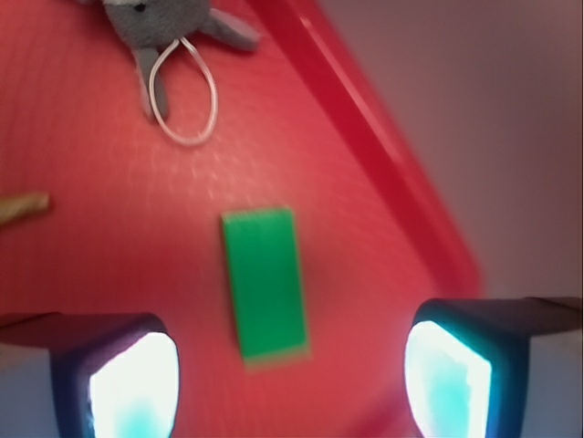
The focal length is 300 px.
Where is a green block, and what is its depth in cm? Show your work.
Pixel: (265, 284)
Opposite edges: (256, 210), (276, 359)
Size in pixels = √((276 − 256)² + (359 − 210)²) = 150 px
True size ≈ 7.5 cm
Distance from the camera = focal length × true size ÷ size in pixels = 300 × 7.5 ÷ 150 = 15.0 cm
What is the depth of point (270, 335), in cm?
14.6
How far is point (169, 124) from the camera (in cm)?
13.4
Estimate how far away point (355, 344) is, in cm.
16.7
